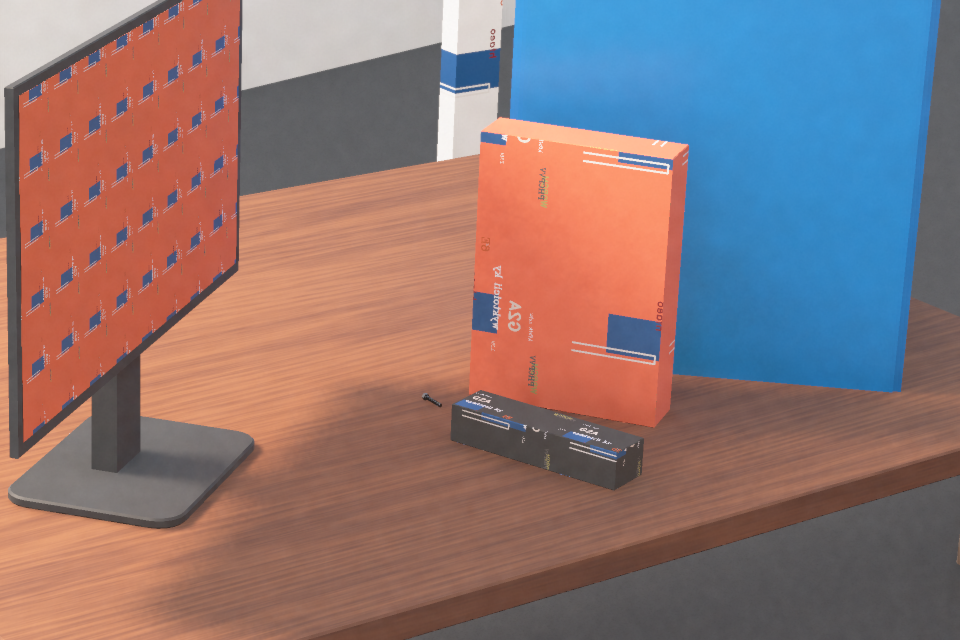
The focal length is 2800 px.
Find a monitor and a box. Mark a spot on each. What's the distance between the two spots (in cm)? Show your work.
Monitor: pixel (120, 255), depth ≈ 246.9 cm
Box: pixel (577, 269), depth ≈ 272.1 cm
Gap in the image plane ≈ 41.1 cm
Depth gap = 272.1 − 246.9 = 25.2 cm
Total distance = √(gap in the image plane² + depth gap²) = √(41.1² + 25.2²) = 48.2 cm
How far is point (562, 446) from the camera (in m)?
2.617
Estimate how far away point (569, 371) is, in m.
2.759
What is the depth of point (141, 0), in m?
5.929
